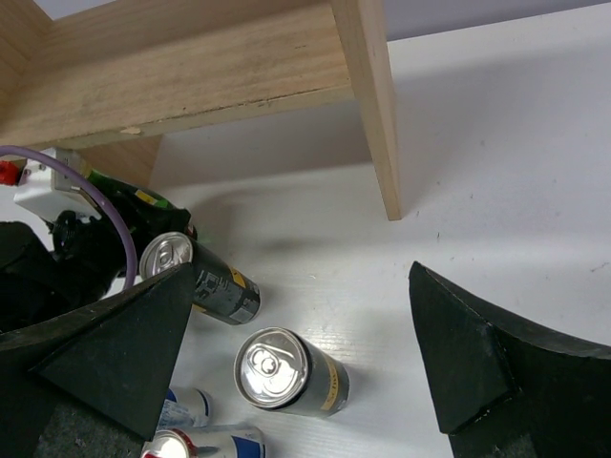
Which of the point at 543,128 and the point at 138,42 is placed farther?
the point at 543,128

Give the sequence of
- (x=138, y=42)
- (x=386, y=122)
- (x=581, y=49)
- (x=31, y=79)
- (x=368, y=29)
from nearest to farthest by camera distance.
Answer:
(x=368, y=29) < (x=386, y=122) < (x=138, y=42) < (x=31, y=79) < (x=581, y=49)

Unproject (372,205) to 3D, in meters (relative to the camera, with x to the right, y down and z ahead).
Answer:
(0.072, -0.026, 0.455)

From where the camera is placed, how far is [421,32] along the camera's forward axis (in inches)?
21.94

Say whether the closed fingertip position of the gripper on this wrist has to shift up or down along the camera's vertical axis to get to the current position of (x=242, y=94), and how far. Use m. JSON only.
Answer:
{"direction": "up", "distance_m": 0.119}

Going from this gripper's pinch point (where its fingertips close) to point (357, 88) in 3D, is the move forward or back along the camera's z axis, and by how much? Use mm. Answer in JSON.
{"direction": "forward", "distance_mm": 109}

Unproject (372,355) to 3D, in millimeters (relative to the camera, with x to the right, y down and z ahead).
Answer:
(61, 131, 382)

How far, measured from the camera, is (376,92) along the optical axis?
10.23 inches

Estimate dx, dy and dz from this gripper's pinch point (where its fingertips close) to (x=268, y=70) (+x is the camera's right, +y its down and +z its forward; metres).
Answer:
(-0.029, -0.140, 0.140)

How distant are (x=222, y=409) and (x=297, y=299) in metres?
0.143

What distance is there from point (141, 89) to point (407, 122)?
0.320 meters

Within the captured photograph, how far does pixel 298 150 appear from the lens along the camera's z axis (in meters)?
0.527

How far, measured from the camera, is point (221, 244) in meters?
0.496

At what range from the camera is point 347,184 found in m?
0.478

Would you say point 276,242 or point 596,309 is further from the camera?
point 276,242

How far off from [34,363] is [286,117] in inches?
20.77

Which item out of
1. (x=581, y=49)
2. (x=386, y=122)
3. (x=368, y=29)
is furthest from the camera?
(x=581, y=49)

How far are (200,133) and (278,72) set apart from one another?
35.6cm

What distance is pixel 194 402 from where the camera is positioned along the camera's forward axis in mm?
381

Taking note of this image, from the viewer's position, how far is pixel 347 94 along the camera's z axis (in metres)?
0.265

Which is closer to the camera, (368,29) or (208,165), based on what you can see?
(368,29)

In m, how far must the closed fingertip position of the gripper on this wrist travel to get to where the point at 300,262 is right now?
0.303

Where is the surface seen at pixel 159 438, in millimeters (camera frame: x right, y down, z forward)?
(-113, 156, 274)

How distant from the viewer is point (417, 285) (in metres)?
0.136

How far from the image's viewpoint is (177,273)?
134mm

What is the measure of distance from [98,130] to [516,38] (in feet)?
1.707

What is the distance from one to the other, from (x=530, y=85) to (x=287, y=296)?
0.396 metres
